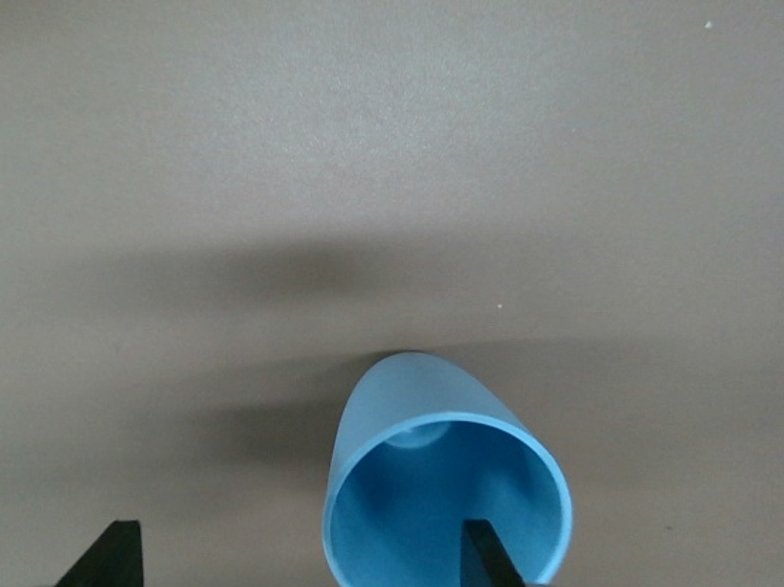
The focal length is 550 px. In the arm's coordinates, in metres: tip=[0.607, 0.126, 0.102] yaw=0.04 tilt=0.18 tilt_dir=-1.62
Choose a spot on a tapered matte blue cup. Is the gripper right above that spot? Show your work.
Tapered matte blue cup: pixel (444, 506)
Where the gripper would land: (320, 387)
Offset right in the image ≈ 0.056 m
Offset up in the image ≈ -0.040 m
Image right, in the arm's axes = (cos(yaw), sin(yaw)) = (cos(0.04), sin(0.04)) = (0.999, 0.040)
Image up, in the arm's axes = (-sin(yaw), cos(yaw)) = (-0.040, 0.999)
Move = offset right · image right + offset up · image up = 0.056 · (0.999, 0.040) + (-0.040) · (-0.040, 0.999) = (0.058, -0.038) m
Target = tip + move = (0.607, 0.126) + (0.058, -0.038) = (0.665, 0.088) m
Length of the move = √(0.058² + (-0.038)²) = 0.069 m
Lined up (within 0.02 m)? 0.069 ≥ 0.02, so no
